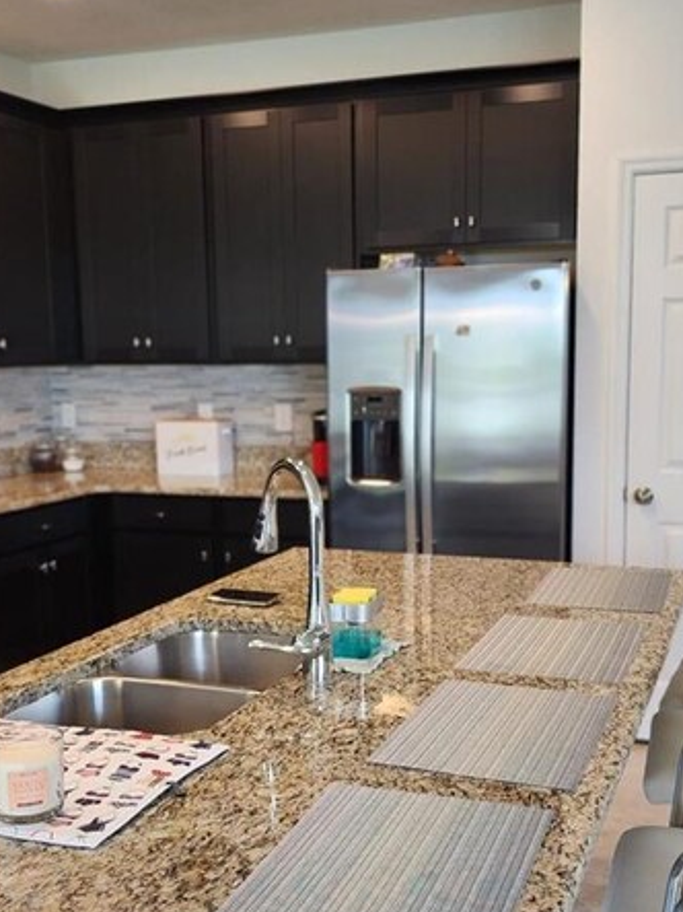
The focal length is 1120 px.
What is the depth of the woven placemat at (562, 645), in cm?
207.0
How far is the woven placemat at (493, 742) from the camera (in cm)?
162.9
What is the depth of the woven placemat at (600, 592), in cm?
252.0
